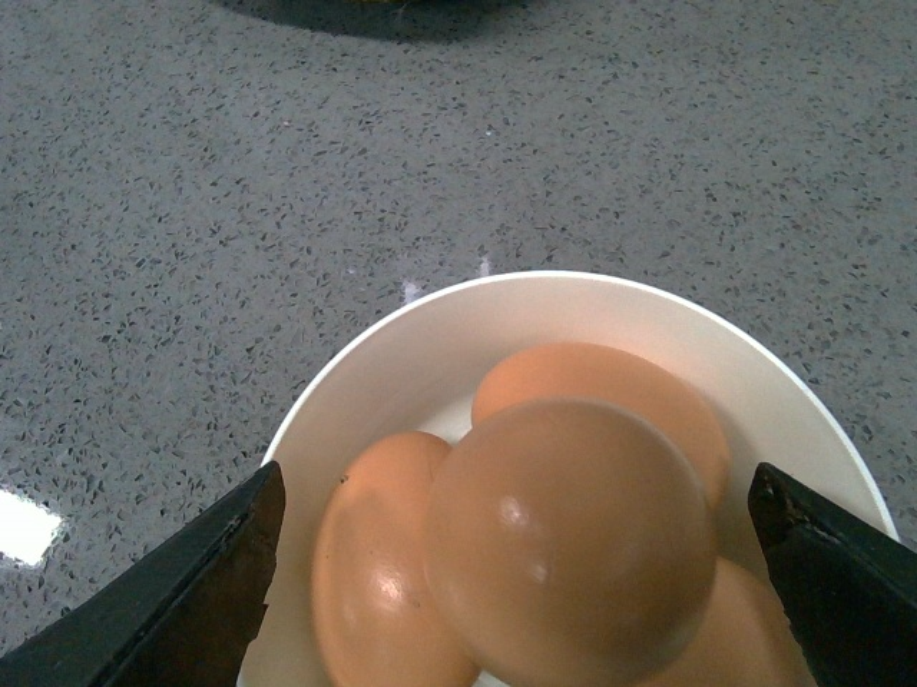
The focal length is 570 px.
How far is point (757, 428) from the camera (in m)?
0.115
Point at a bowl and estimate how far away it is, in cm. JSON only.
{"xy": [409, 375], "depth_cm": 12.7}
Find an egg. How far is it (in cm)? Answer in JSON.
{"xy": [570, 547], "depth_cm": 6.8}
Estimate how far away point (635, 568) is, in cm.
6.8
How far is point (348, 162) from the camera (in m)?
0.202
